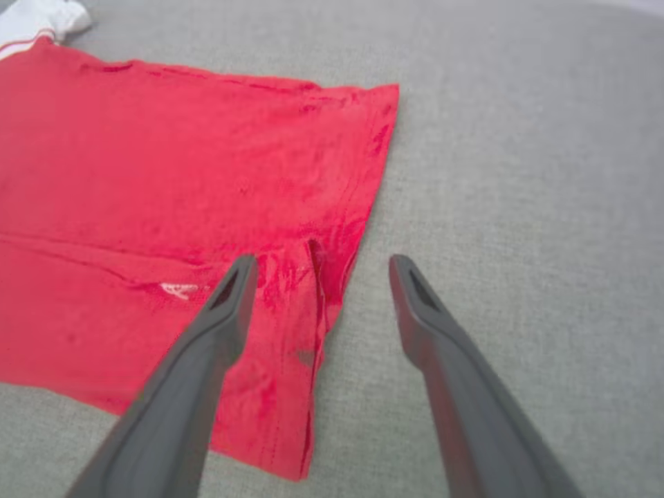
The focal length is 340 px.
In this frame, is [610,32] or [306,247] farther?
[610,32]

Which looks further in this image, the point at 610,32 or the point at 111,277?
the point at 610,32

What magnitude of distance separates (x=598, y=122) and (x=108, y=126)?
333 millimetres

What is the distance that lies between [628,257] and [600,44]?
0.644 ft

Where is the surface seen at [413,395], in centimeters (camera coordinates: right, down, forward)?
(3.8, 6.8, 15.8)

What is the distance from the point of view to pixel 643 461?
0.476 feet

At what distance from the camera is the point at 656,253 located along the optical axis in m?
0.18

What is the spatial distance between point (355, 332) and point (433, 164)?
4.44 inches

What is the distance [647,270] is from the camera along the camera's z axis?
18.0 cm

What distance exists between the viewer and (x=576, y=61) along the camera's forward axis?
25.4 cm

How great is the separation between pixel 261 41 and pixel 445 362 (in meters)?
0.28

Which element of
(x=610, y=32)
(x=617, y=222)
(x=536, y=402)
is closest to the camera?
(x=536, y=402)

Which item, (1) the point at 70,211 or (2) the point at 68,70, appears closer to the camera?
(1) the point at 70,211

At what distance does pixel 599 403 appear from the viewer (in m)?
0.15

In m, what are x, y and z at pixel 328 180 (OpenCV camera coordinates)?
(-0.003, -0.041, 0.200)

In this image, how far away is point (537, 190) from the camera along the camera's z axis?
0.656ft

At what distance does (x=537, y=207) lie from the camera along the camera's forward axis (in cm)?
19.5

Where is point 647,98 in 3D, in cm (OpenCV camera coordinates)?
(22.6, -10.8, 23.8)

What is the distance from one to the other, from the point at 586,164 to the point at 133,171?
0.28m

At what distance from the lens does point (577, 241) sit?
0.19 meters

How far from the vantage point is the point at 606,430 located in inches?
5.94

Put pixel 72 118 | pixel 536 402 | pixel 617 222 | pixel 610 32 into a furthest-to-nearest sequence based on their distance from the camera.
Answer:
pixel 610 32, pixel 72 118, pixel 617 222, pixel 536 402

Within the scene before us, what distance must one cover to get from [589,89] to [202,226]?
0.28 m
